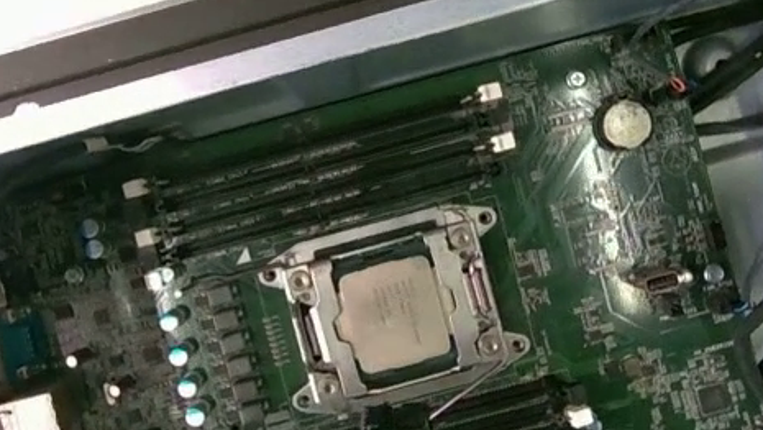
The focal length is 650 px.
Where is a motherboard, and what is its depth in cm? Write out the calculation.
Pixel: (486, 243)
Edge pixels: (5, 292), (735, 292)
Span in the image = 735 - 5 = 730 px
Real span: about 30.2 cm
Distance = focal length * real span / span in the image = 650 * 30.2 / 730 = 26.9 cm
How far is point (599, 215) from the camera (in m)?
0.274
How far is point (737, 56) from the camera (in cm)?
27.9
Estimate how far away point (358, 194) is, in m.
0.274
